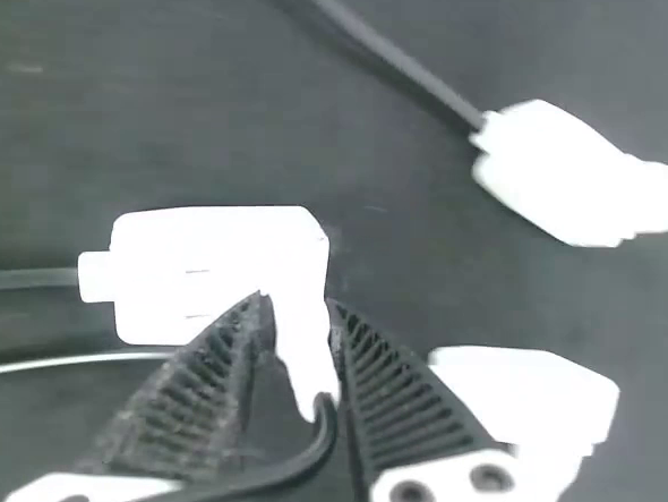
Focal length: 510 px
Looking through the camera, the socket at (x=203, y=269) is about 14 cm away.
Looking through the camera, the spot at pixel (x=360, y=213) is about 17 cm away.
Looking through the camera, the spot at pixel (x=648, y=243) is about 21 cm away.
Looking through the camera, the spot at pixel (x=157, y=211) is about 15 cm away.
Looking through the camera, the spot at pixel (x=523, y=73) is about 18 cm away.
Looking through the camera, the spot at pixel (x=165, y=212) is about 15 cm away.
